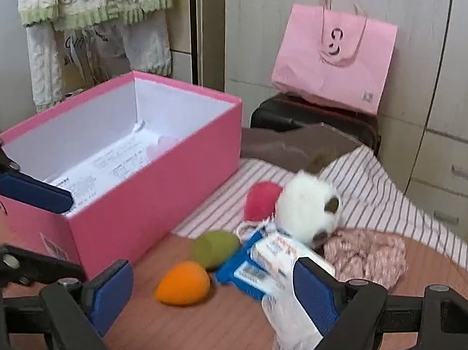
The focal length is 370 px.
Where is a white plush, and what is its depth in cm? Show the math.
Location: (304, 216)
Opposite edges: (280, 194), (338, 225)
Apparent size = √((338 − 280)² + (225 − 194)²) = 66 px
Real size ≈ 7.0 cm
Depth = focal length × real size ÷ apparent size = 370 × 7.0 ÷ 66 = 39.2 cm
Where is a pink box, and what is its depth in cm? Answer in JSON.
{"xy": [139, 147], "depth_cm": 57.0}
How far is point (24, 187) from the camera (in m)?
0.210
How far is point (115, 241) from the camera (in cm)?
34.7
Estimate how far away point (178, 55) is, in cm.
144.1
